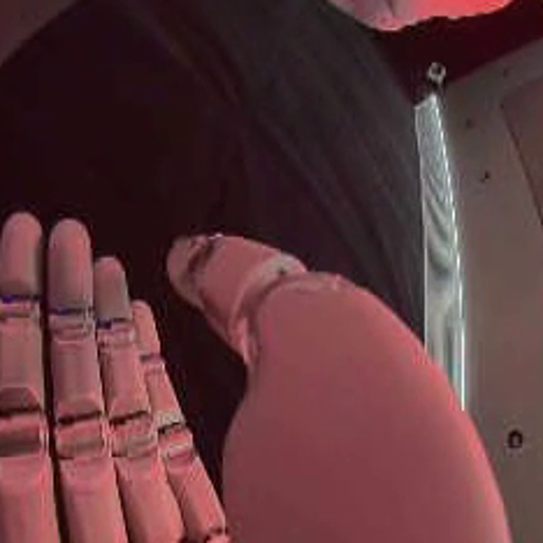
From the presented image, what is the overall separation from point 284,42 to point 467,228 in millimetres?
1373

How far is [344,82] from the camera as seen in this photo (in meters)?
1.588

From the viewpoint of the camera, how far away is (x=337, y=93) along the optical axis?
4.904ft

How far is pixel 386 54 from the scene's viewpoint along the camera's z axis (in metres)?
2.319

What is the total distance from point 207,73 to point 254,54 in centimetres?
27.6

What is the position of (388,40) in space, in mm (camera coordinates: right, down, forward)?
(964, -1544, 2330)

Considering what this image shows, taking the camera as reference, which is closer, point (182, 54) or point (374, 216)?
point (182, 54)

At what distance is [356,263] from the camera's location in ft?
4.118

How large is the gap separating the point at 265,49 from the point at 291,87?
6.10 inches

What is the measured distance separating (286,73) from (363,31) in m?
1.287

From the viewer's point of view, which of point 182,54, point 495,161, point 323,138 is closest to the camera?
point 182,54

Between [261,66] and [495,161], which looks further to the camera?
[495,161]

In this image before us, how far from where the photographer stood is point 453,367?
1.511 meters

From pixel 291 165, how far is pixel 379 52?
1704 mm

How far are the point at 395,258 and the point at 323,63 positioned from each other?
0.844m

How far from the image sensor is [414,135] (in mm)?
2238

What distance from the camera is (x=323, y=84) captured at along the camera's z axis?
56.03 inches

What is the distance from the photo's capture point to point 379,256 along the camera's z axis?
4.615ft

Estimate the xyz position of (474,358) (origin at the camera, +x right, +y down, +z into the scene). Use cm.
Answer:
(109.8, 31.4, 147.5)

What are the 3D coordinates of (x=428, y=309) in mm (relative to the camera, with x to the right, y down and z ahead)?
(853, 133, 1604)

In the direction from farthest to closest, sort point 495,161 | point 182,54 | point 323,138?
point 495,161
point 323,138
point 182,54

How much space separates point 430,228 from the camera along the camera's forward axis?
1838mm

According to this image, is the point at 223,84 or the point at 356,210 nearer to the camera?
the point at 223,84
